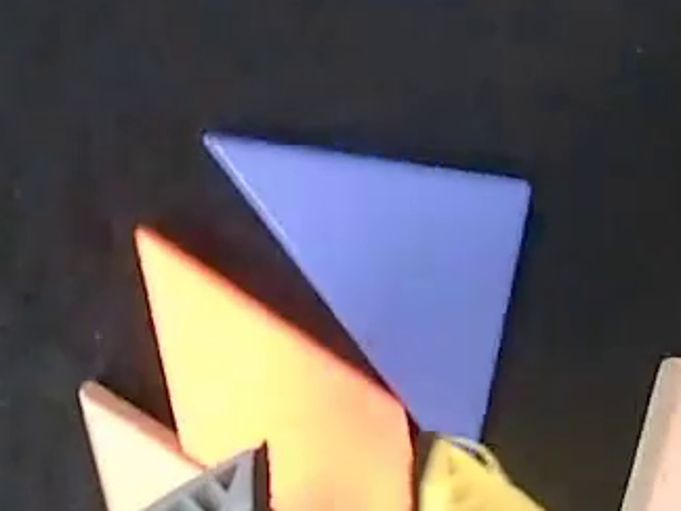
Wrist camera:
Tell me how far into the scene the pale triangle located at (129, 457) sits, measured from the camera.
(a) 3.4 cm
(b) 7.0 cm
(c) 14.4 cm
=> c
Give me the range from the camera to pixel (3, 480).
(a) 5.5 cm
(b) 15.0 cm
(c) 24.7 cm
(d) 9.1 cm
=> b
The blue triangle located at (387, 253) to the pale triangle located at (129, 457), how far?
(a) 7.7 cm
(b) 5.1 cm
(c) 18.1 cm
(d) 11.8 cm
=> b
Compute the depth of the orange parallelogram located at (274, 398) in camera coordinates.
(a) 8.5 cm
(b) 14.2 cm
=> b
How far off is pixel (328, 62) from whoever took this picture?
(a) 8.6 cm
(b) 14.1 cm
(c) 5.3 cm
(d) 23.1 cm
=> b
What's the distance from my viewpoint to the blue triangle located at (387, 253)?
(a) 26.5 cm
(b) 13.8 cm
=> b
